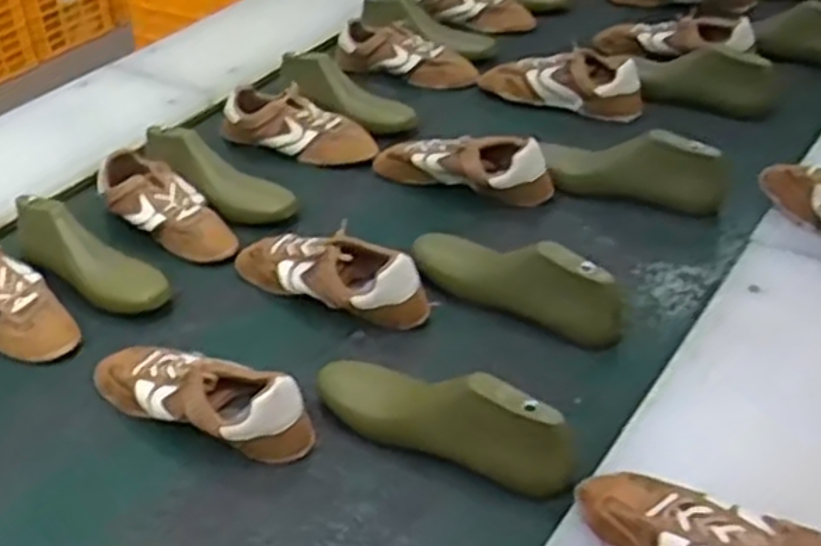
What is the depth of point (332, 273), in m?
1.066
